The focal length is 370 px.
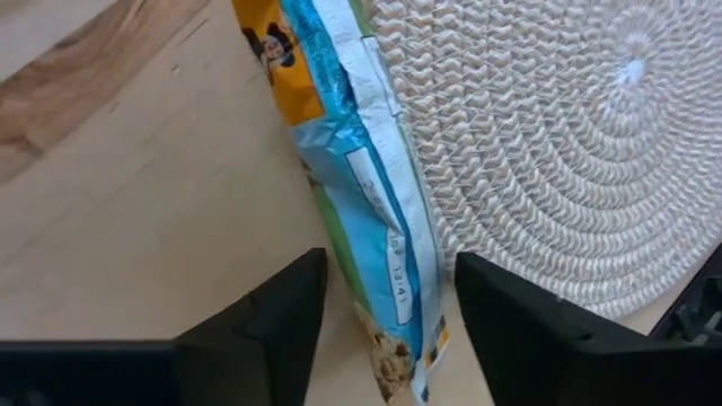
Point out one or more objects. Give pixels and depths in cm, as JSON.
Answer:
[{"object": "round woven coaster", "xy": [565, 147], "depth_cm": 12.7}]

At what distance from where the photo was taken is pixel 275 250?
10.9cm

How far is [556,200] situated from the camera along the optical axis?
129 millimetres

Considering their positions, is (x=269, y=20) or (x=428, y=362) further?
(x=428, y=362)

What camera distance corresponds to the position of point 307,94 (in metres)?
0.08

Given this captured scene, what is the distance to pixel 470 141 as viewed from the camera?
0.12 m

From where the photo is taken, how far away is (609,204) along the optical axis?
0.455 ft

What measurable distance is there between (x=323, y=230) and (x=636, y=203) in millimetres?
126

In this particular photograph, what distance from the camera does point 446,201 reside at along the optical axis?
0.377ft

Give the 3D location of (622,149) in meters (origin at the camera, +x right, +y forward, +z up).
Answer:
(0.097, 0.136, 0.022)

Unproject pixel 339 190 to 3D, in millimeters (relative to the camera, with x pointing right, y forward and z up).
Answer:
(-6, 88, 4)

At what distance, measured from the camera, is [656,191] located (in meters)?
0.15

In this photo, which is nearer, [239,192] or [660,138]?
[239,192]

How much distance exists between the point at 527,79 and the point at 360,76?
65 millimetres

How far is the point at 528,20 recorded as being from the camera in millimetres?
115

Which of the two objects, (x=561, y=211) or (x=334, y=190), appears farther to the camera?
(x=561, y=211)

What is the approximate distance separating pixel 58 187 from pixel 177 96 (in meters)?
0.04

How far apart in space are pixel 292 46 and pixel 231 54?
0.03 metres
